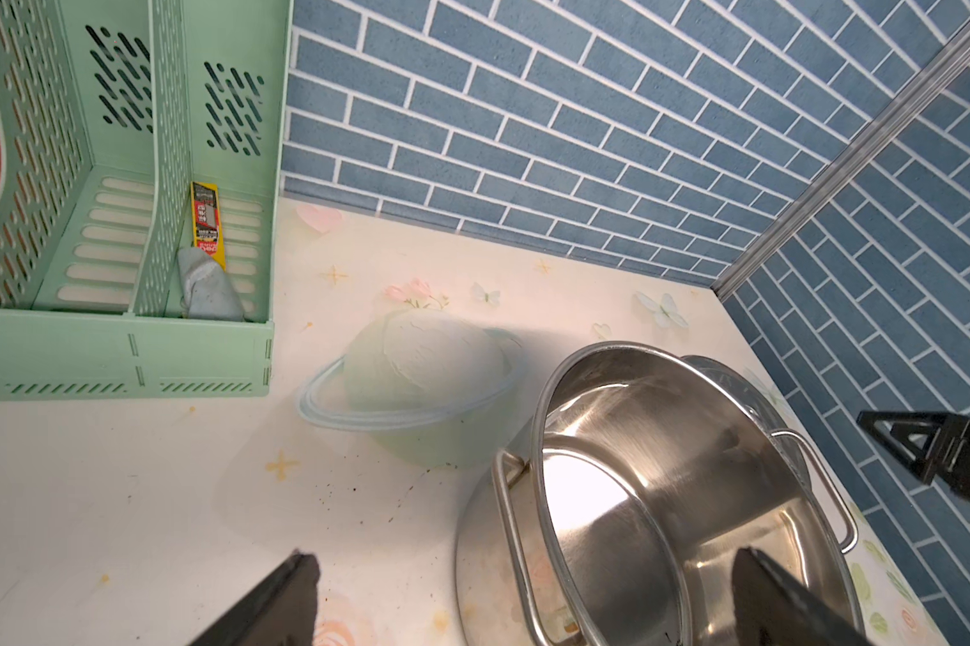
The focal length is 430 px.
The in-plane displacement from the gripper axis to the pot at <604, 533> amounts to 8.0 cm right and 28.5 cm down.
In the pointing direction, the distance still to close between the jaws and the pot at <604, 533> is 22.6 cm.
